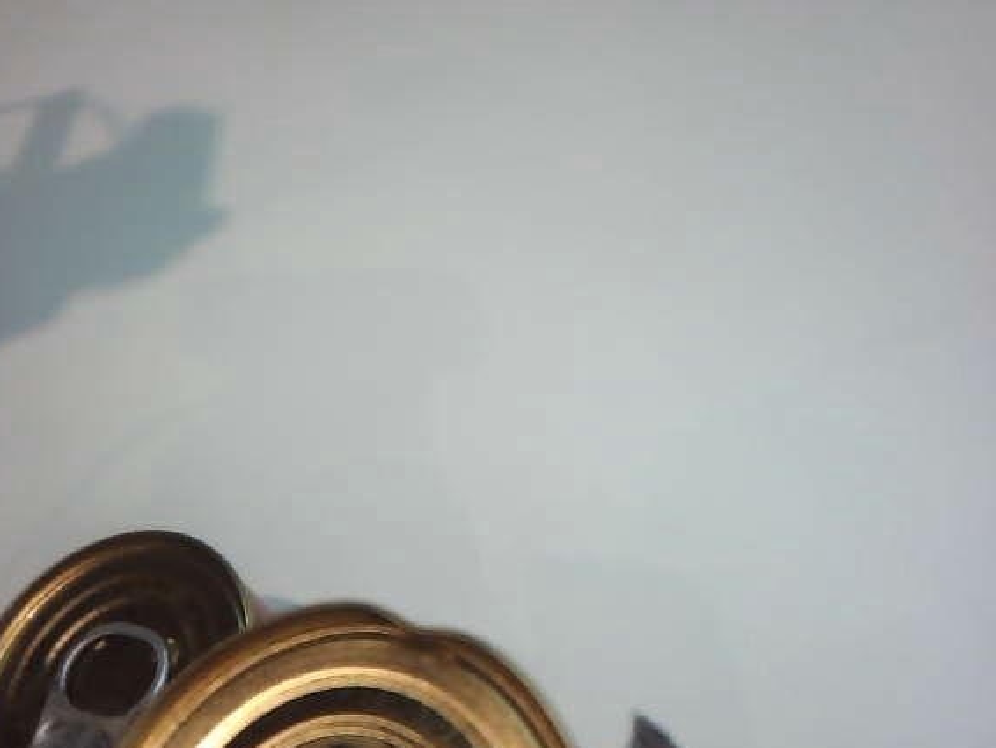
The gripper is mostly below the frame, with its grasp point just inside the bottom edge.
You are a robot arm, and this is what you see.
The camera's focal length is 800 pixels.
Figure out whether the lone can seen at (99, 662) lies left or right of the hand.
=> left
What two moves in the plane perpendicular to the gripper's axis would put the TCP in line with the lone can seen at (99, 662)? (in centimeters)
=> 4.9 to the left, 2.4 down
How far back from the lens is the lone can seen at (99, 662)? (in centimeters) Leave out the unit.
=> 13.5
